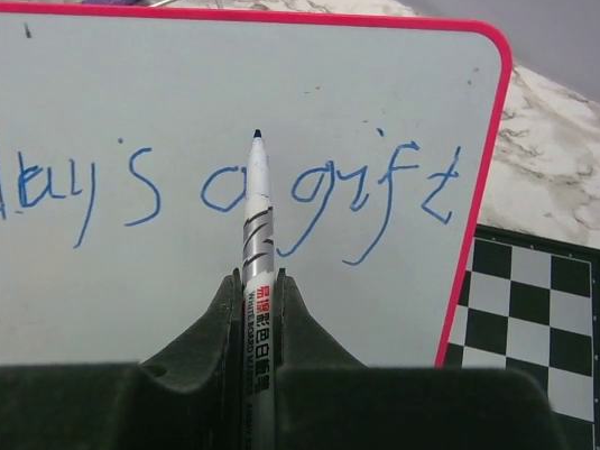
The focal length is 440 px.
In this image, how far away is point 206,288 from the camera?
316mm

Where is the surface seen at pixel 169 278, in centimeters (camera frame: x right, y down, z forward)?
(-9.4, 3.9, 31.3)

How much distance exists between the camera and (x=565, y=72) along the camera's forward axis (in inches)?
20.91

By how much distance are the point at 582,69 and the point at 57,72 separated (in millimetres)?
544

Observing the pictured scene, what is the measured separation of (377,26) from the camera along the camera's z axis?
25.2 centimetres

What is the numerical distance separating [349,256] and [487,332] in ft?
0.577

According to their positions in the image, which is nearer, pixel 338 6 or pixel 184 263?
pixel 184 263

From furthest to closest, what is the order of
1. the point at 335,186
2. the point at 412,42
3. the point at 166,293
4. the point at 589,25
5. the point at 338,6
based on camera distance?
the point at 338,6 > the point at 589,25 > the point at 166,293 > the point at 335,186 > the point at 412,42

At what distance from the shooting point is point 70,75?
262 millimetres

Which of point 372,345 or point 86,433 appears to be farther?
point 372,345

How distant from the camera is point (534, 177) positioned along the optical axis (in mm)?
486

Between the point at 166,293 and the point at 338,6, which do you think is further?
the point at 338,6

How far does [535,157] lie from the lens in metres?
0.497

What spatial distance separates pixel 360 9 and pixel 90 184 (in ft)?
1.540

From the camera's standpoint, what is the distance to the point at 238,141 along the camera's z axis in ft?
0.915

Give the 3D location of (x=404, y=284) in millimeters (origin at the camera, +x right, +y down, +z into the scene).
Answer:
(73, 42, 313)

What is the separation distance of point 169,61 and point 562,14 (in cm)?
45.1

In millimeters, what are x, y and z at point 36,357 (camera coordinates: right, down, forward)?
(-208, 104, 335)

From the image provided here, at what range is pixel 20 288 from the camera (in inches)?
12.42

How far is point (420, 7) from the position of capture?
60.0 cm

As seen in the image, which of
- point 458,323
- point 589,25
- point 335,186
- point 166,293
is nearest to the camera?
point 335,186

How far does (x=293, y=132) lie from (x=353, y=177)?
48 mm

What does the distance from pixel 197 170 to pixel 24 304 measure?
17.4 centimetres
